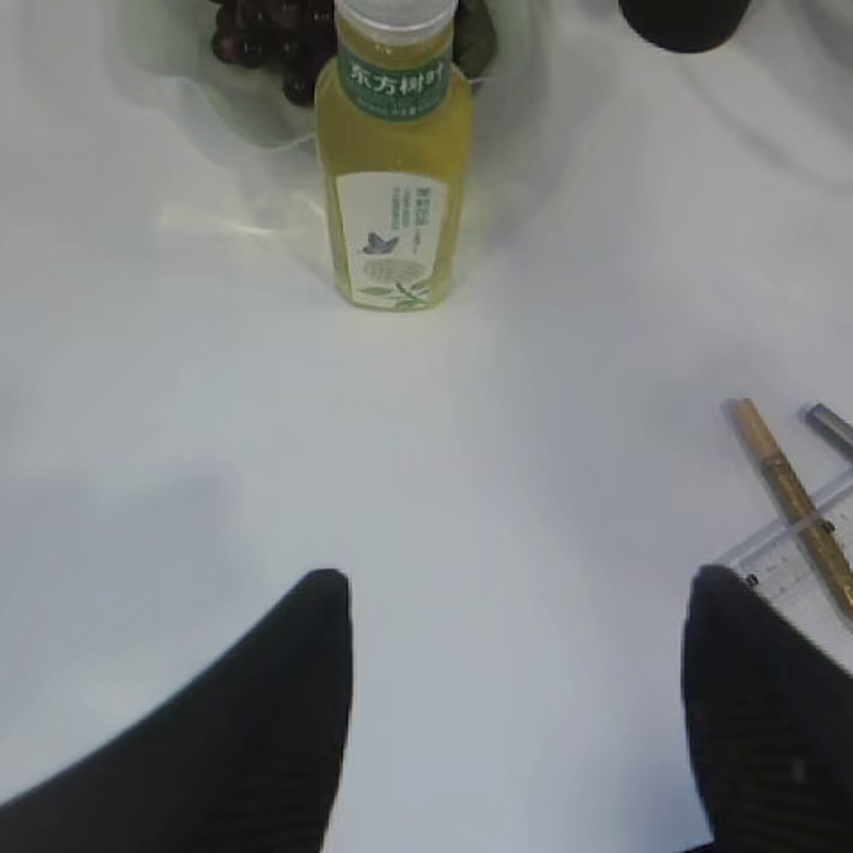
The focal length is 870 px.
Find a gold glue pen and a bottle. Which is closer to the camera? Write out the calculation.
Gold glue pen: pixel (793, 498), depth ~ 43.9 cm
Bottle: pixel (393, 98), depth ~ 30.7 cm
Comparison: 30.7 < 43.9
Closer: bottle
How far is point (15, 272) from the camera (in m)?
0.434
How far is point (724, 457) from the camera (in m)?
0.450
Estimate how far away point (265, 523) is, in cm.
40.8
